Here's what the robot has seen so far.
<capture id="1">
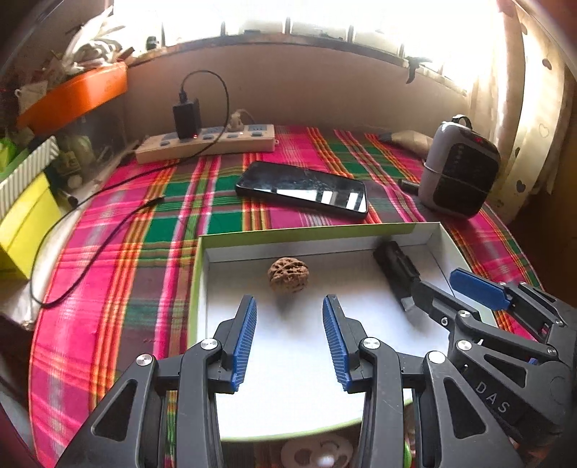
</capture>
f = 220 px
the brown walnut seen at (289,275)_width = 1.2 in
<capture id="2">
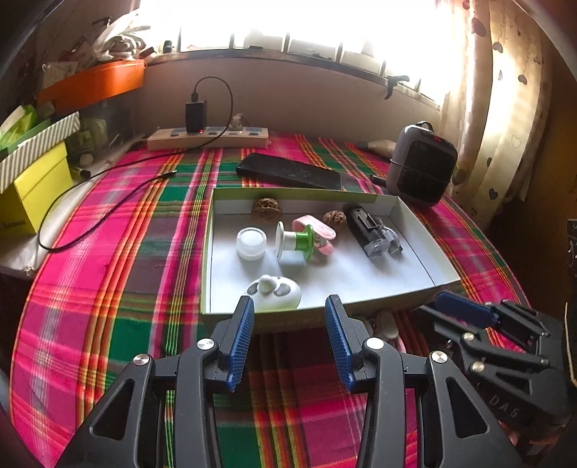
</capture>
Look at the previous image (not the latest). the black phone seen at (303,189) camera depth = 10.2 in
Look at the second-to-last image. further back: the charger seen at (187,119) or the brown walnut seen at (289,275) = The charger
